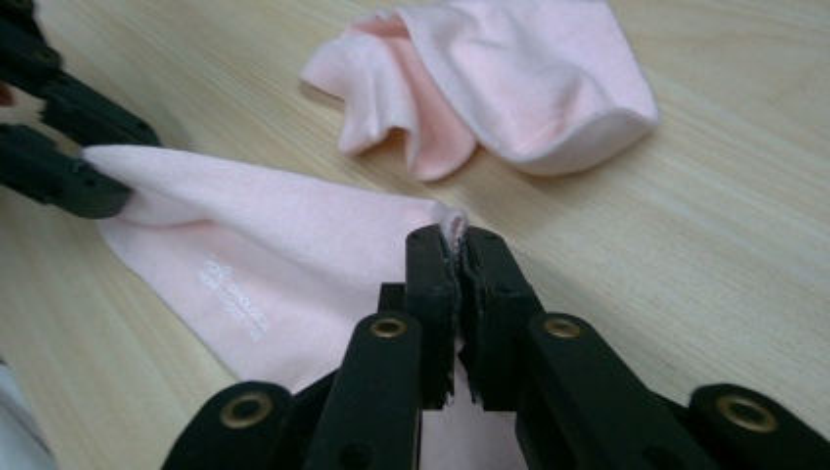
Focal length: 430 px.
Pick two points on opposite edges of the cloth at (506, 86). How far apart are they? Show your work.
Actual size ≈ 11.4 cm
Edge pixels: (334, 95), (645, 80)
Size in pixels = sqrt((645 - 334)^2 + (95 - 80)^2) = 311 px
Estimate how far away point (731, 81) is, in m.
0.143
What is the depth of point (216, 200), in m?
0.114
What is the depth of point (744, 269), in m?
0.120
